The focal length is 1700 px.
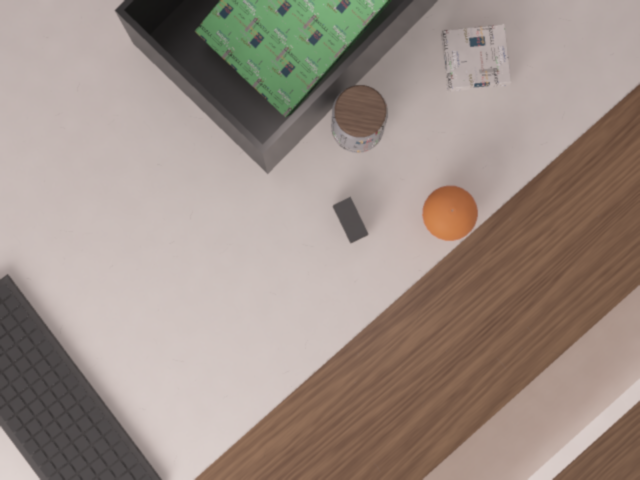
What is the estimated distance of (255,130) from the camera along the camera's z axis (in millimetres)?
2336

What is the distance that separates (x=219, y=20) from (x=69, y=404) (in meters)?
0.554

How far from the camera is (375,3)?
7.224 feet

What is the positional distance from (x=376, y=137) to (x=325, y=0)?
0.626 feet

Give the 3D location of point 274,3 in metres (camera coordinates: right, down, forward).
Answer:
(-0.060, -0.311, 2.236)

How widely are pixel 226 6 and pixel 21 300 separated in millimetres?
485

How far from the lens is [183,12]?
7.704 ft

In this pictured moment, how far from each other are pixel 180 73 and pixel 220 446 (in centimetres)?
52.3

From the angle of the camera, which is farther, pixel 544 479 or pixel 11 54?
pixel 11 54

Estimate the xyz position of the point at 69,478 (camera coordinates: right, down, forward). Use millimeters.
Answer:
(-337, 321, 2288)

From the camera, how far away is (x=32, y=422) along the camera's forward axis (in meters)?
2.291

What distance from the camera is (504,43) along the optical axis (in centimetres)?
232.0

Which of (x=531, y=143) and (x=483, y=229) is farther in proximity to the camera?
(x=483, y=229)

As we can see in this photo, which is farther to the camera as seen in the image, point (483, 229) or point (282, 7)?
point (483, 229)

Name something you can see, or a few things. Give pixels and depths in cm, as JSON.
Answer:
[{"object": "block", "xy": [350, 220], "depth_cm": 230.1}, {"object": "jar", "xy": [359, 118], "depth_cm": 218.8}]

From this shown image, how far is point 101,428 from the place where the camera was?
2.291 m

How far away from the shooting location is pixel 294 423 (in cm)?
308.5

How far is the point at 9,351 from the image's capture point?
2298mm
